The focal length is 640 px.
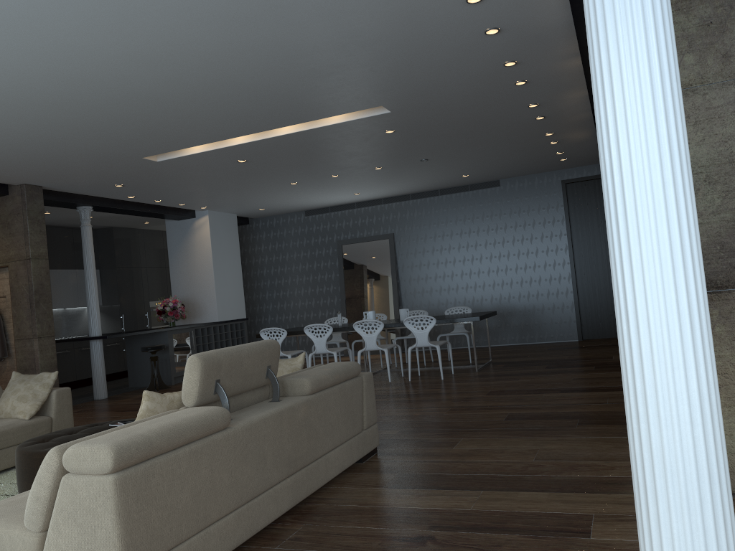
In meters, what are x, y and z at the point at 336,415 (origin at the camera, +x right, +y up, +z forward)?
(-0.19, -0.89, 4.04)

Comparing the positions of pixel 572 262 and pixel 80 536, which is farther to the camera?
pixel 572 262

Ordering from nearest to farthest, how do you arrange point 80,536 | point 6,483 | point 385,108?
point 80,536 → point 6,483 → point 385,108

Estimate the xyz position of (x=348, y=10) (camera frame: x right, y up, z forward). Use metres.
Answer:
(-0.12, 1.72, 4.12)

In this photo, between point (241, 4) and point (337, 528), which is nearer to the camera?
point (337, 528)

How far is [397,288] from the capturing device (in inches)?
478

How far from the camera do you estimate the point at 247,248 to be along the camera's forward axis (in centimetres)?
1352

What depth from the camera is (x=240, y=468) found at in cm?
301

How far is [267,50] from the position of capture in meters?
4.64

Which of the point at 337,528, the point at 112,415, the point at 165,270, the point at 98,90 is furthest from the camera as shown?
the point at 165,270

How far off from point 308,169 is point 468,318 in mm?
3058

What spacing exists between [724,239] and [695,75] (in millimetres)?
814

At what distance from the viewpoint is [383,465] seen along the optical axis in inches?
168

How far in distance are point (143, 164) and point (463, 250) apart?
241 inches

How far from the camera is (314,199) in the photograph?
11658 mm

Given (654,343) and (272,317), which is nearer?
(654,343)

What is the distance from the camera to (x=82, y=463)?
236 centimetres

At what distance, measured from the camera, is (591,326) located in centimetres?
1104

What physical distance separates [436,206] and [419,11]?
7.79 m

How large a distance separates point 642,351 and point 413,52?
4.16m

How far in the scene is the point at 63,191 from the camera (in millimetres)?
8806

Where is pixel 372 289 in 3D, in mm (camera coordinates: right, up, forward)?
(104, -271, 12341)

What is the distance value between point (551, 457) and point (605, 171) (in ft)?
10.3
